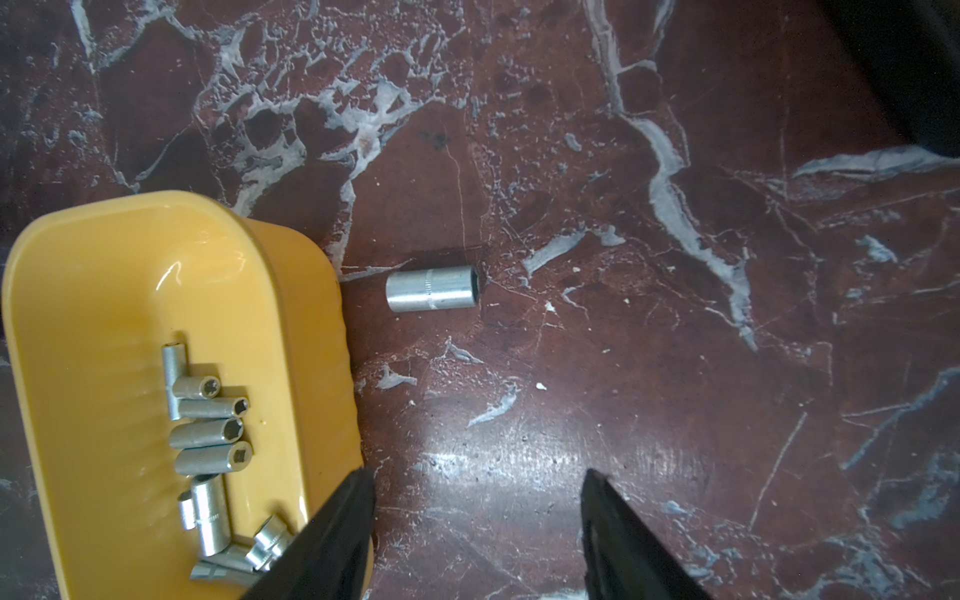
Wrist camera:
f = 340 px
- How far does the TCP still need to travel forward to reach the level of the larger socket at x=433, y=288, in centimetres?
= 9.0
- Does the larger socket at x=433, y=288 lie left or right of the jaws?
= left
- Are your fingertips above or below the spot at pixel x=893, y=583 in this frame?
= above
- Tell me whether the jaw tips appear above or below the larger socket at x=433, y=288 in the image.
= below
